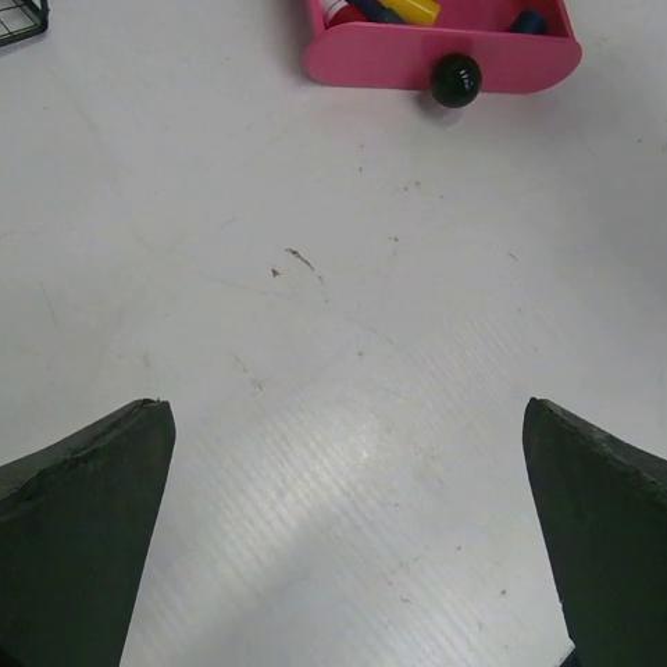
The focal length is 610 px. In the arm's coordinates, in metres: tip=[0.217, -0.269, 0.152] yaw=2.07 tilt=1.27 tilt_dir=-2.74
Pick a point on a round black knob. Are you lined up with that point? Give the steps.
Round black knob: pixel (455, 84)
Spot straight below the gripper: (259, 487)
Offset right in the picture ≈ 0.095 m
Offset up in the picture ≈ 0.230 m
Picture right, in the arm's axes = (cos(yaw), sin(yaw)) = (cos(2.07), sin(2.07)) = (-0.479, 0.878)
Picture up, in the arm's axes = (-sin(yaw), cos(yaw)) = (-0.878, -0.479)
Move = offset right × picture right + offset up × picture up = 0.095 × (-0.479, 0.878) + 0.230 × (-0.878, -0.479) = (-0.247, -0.027) m
New position = tip + move = (0.217, -0.269) + (-0.247, -0.027) = (-0.030, -0.296) m
Distance to move = √((-0.247)² + (-0.027)²) = 0.248 m
Lined up (within 0.02 m)? 0.248 ≥ 0.02, so no
